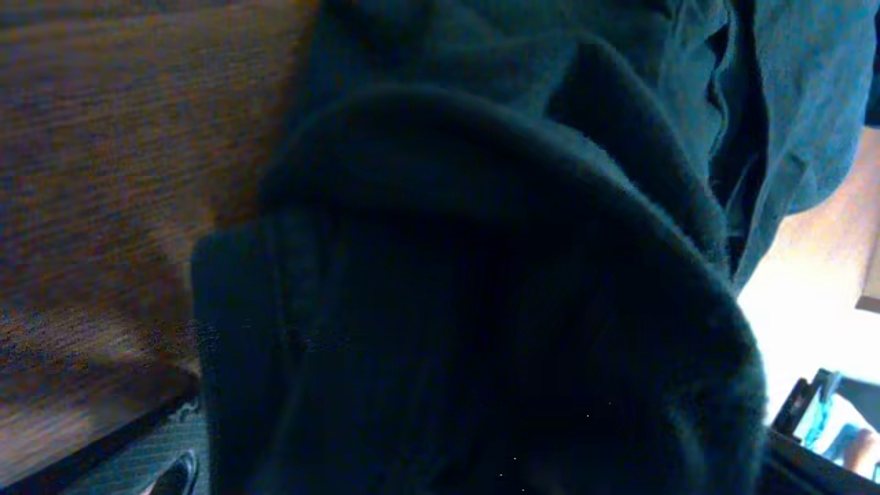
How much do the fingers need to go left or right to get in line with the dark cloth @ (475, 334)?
Right: 0.8 cm
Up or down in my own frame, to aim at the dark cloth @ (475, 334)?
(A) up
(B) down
(A)
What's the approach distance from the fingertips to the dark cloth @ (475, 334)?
0.9 cm
